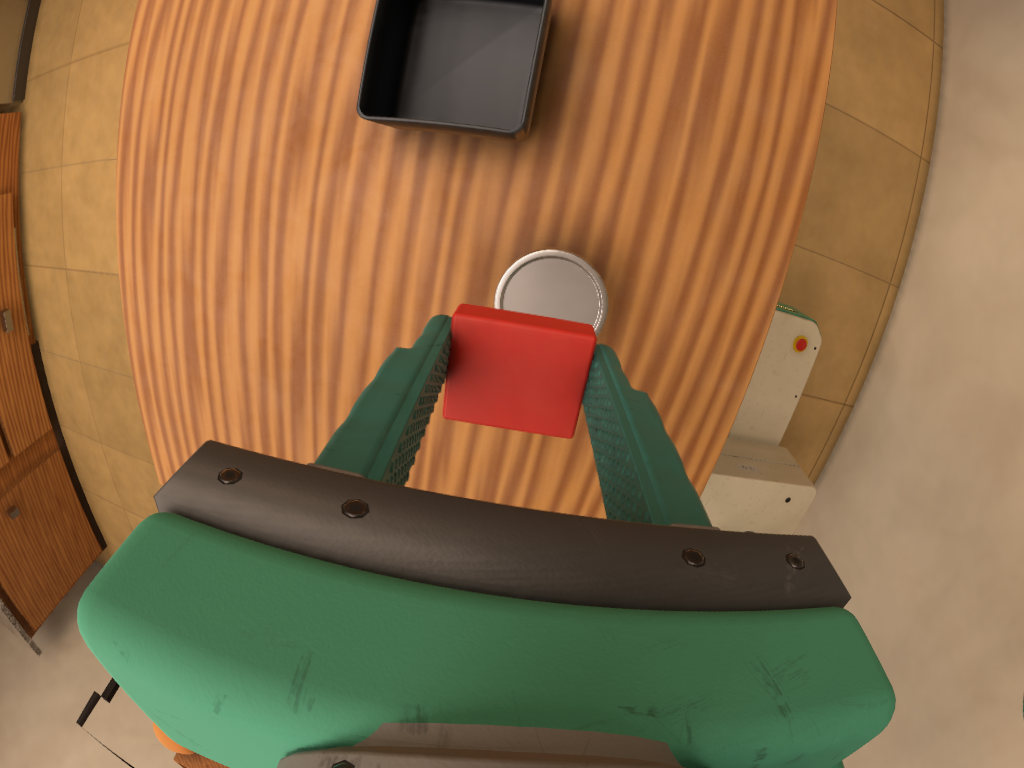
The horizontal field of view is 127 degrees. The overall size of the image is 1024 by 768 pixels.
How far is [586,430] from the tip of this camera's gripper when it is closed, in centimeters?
26.8

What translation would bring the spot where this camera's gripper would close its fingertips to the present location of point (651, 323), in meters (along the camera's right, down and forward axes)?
(0.124, -0.042, 0.199)

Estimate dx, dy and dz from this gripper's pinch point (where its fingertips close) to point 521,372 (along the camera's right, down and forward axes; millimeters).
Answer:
(0, 9, -15)

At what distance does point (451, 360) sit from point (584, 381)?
5.7 centimetres

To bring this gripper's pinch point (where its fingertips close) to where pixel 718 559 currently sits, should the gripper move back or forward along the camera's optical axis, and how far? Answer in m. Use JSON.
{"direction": "back", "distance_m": 0.134}

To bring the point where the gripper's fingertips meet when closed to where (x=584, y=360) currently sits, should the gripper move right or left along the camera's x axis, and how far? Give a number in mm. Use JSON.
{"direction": "right", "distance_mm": 26}

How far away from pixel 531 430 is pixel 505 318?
0.169ft

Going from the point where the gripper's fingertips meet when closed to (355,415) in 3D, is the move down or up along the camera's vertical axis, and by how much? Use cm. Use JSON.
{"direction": "down", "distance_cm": 2.2}

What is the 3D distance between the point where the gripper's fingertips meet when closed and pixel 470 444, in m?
0.282

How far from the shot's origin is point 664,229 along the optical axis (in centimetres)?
37.0

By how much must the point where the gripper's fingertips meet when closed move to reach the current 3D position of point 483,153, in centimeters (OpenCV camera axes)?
(-2.7, -17.9, 14.6)

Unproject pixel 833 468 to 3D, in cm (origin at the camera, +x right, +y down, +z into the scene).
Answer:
(117.0, 30.7, 138.3)

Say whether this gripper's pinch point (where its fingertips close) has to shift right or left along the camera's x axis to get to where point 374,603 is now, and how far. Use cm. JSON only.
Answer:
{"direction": "left", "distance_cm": 2.1}

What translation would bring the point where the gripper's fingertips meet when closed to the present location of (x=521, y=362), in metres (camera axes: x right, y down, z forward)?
(0.000, 0.005, -0.017)

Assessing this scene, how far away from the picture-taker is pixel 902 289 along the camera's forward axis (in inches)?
44.09

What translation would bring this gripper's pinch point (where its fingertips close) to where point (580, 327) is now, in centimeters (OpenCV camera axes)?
(2.5, -1.0, -1.6)

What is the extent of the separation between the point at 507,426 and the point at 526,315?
0.049m

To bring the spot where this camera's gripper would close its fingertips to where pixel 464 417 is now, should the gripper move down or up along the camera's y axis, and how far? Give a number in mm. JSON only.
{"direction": "down", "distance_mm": 28}

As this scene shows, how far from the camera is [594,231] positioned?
1.234 feet

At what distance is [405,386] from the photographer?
0.133m
